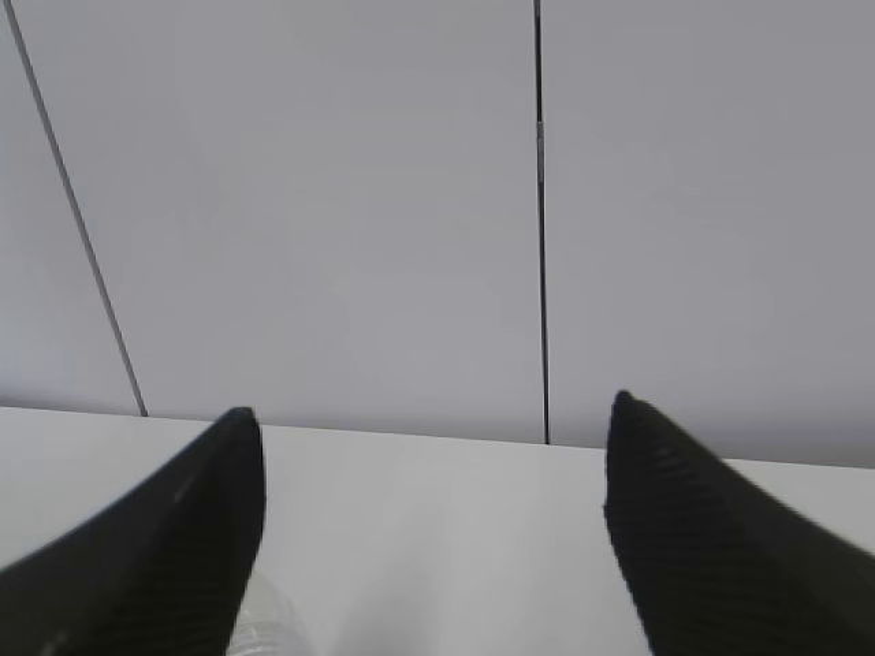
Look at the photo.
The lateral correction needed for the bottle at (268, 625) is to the left.
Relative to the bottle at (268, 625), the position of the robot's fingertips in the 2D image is higher.
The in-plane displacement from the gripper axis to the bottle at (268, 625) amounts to 6 centimetres to the left and 15 centimetres down.
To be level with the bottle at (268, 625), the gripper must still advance 9 centimetres.
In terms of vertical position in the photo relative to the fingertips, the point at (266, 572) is further down.
